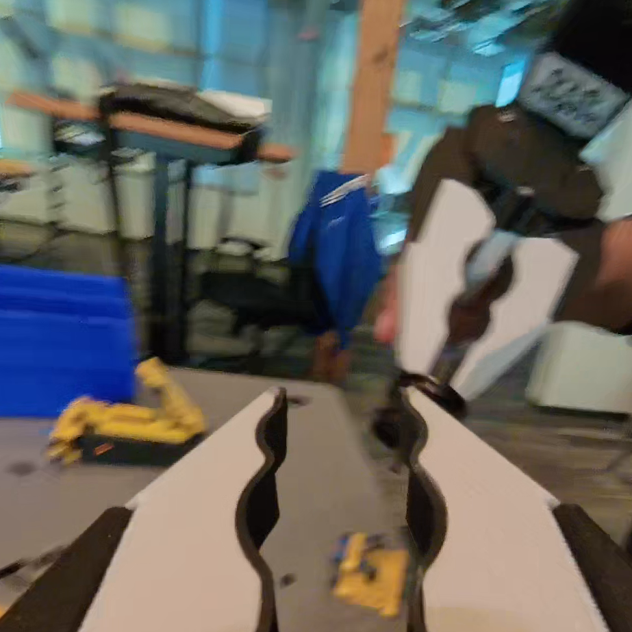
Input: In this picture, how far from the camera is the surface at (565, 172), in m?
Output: about 0.266 m
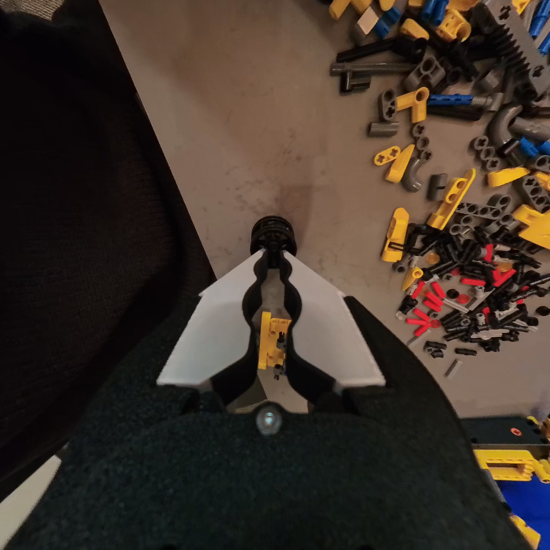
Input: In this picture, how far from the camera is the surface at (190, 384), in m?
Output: about 0.064 m
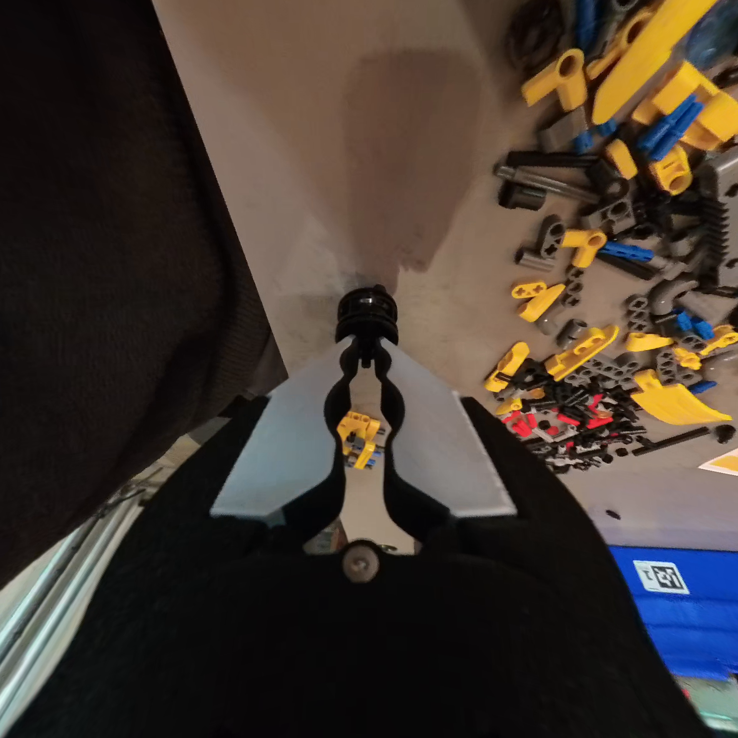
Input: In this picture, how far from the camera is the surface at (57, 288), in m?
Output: about 0.154 m
